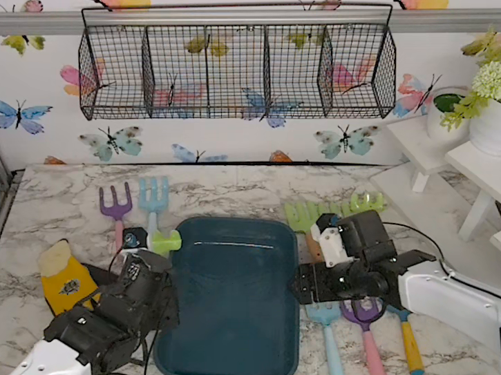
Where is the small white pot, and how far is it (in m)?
(445, 96), 1.063 m
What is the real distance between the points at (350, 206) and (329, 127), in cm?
19.6
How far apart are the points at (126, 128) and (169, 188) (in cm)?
17.1
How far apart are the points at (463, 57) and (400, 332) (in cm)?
56.1
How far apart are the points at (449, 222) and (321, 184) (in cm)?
29.2
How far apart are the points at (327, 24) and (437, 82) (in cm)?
31.1
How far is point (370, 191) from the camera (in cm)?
120.3
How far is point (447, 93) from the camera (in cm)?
105.8
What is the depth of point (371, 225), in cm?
75.7
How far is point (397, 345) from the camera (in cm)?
95.8
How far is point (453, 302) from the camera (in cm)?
59.5
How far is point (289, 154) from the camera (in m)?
1.284
